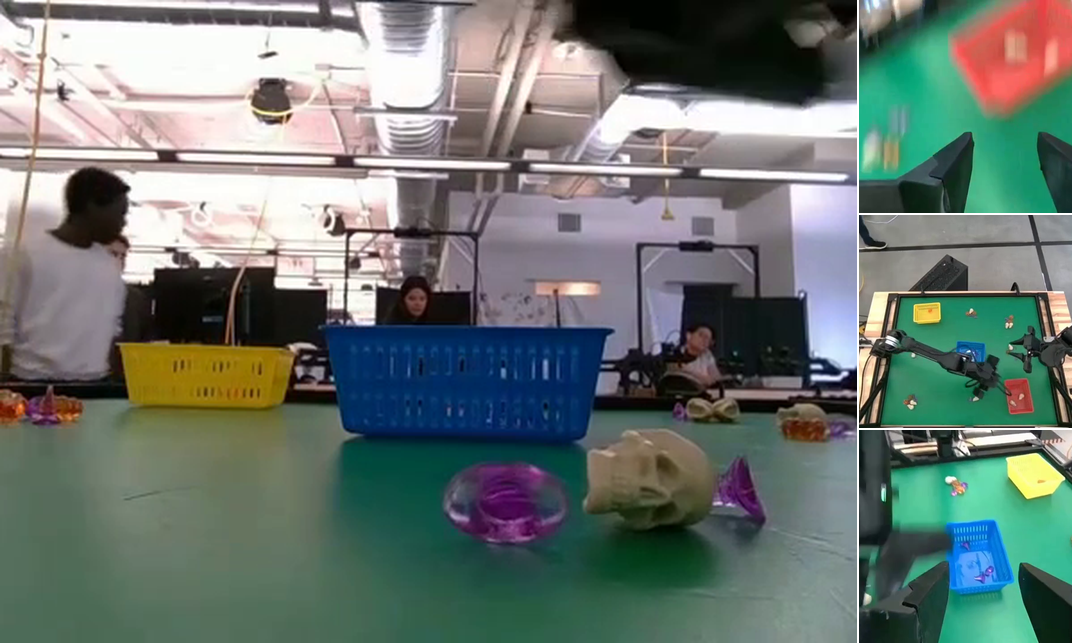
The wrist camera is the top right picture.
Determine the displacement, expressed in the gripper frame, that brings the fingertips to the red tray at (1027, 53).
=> right: 4.4 cm / up: 3.6 cm / forward: 17.7 cm
